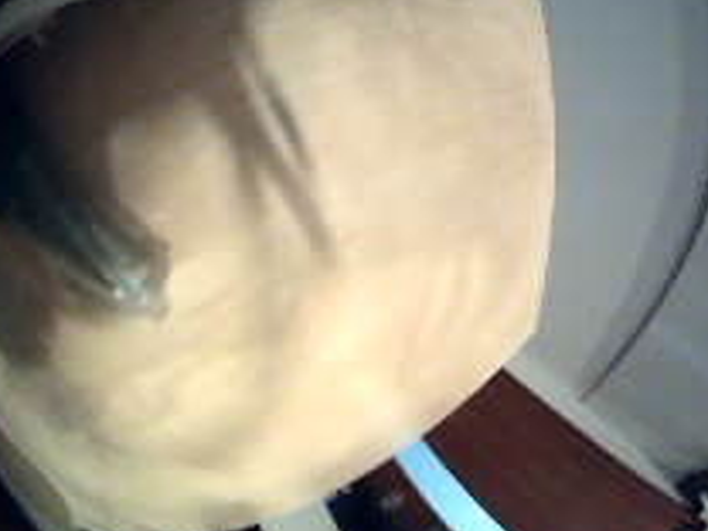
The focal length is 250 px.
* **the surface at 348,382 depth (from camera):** 12 cm.
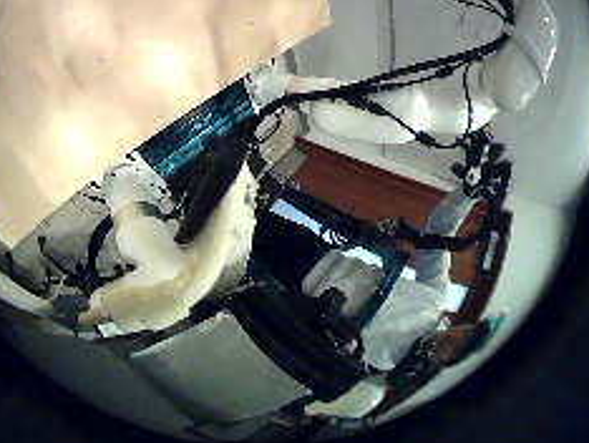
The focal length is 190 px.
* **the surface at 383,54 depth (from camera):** 78 cm.
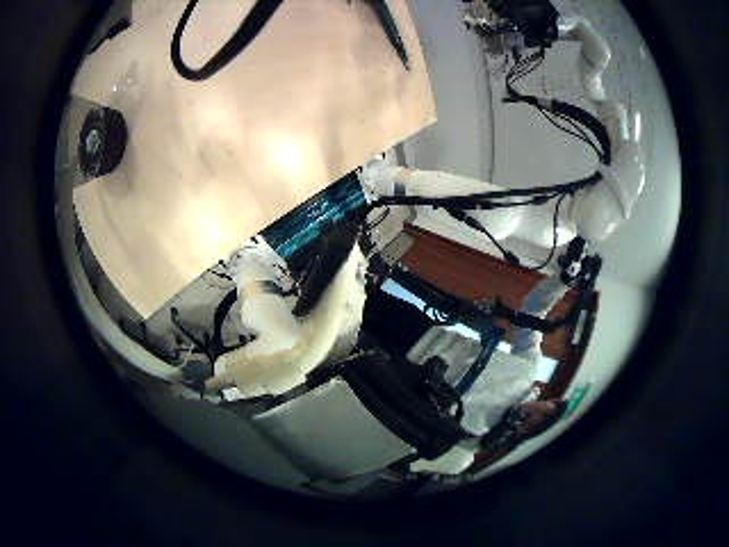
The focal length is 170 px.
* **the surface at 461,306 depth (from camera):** 54 cm.
